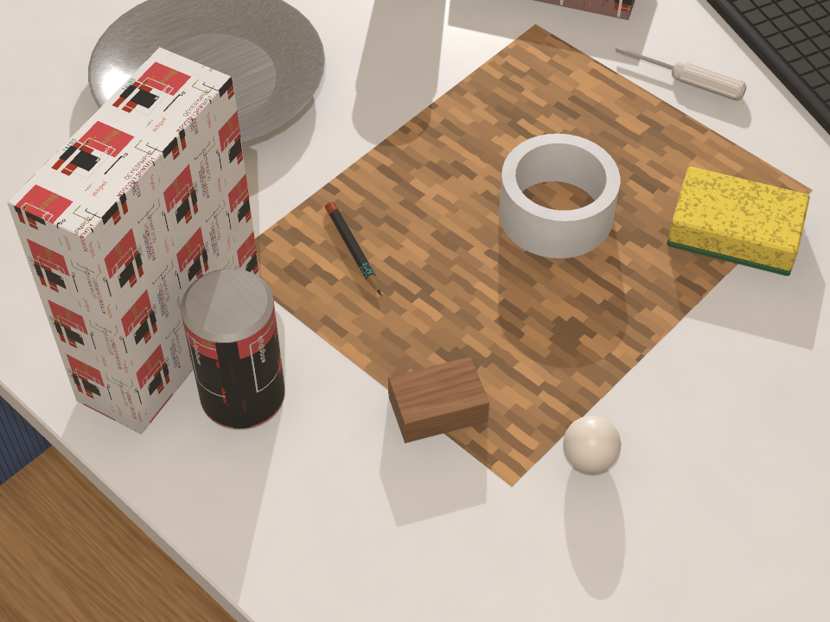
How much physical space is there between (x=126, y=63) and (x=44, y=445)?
956mm

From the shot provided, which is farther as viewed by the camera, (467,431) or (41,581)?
(41,581)

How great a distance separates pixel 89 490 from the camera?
205.4cm

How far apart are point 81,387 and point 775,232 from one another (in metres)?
0.570

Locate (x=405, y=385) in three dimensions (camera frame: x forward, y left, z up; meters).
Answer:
(1.048, 0.007, -0.057)

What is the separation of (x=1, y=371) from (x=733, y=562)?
580mm

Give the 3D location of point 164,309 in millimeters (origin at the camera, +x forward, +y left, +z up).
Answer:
(1004, 182, 1)

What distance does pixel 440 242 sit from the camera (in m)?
1.170

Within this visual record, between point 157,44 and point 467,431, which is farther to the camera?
point 157,44

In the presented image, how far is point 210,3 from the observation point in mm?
1327

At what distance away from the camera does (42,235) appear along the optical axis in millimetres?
893

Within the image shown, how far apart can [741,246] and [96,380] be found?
53.0 centimetres

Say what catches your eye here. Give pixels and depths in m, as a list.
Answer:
- pencil [352,245]: 1.155 m

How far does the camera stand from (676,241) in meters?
1.159

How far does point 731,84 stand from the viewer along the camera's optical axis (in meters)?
1.261

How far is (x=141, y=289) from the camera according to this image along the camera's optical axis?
3.149 feet

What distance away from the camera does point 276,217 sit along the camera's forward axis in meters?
1.186
